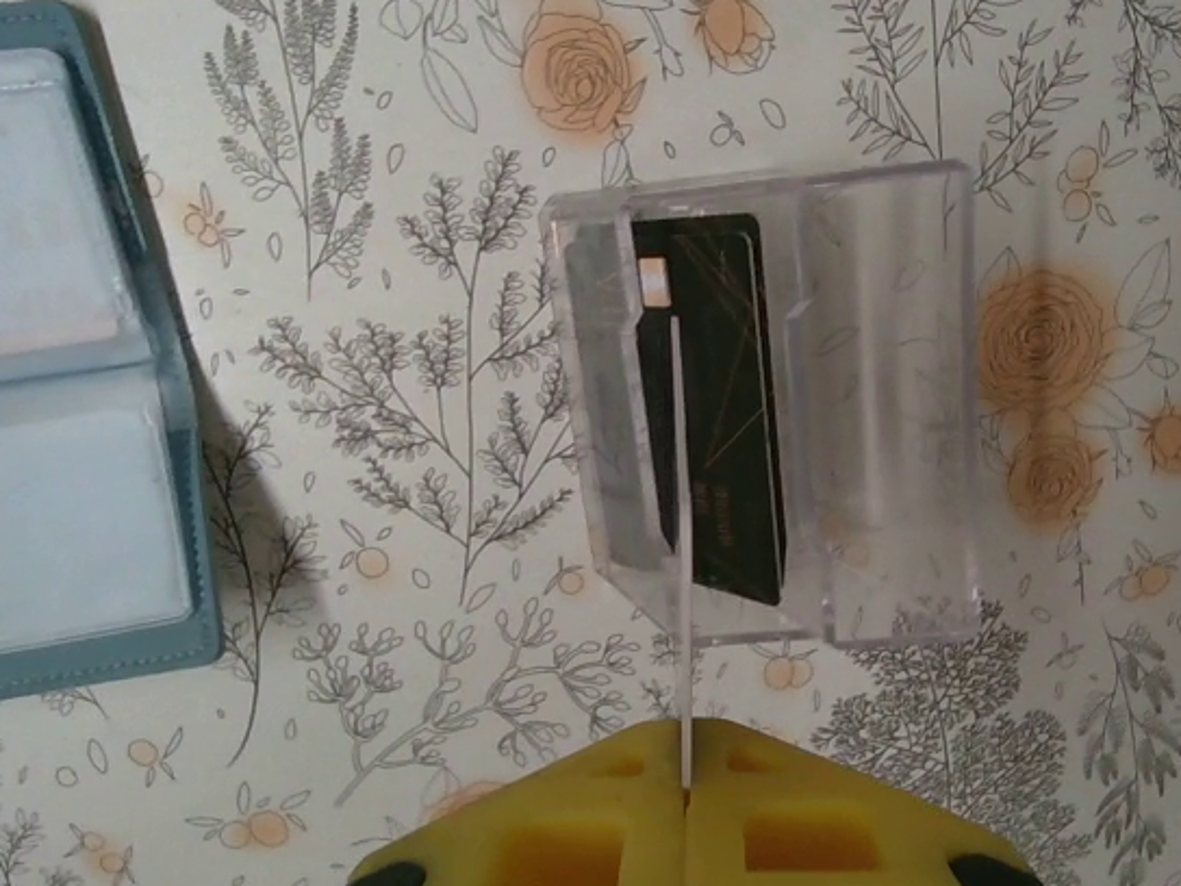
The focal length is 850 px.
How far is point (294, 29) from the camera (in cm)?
19.5
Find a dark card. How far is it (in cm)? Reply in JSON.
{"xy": [706, 257], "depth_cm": 17.6}
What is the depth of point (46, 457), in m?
0.199
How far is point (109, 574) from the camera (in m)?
0.201
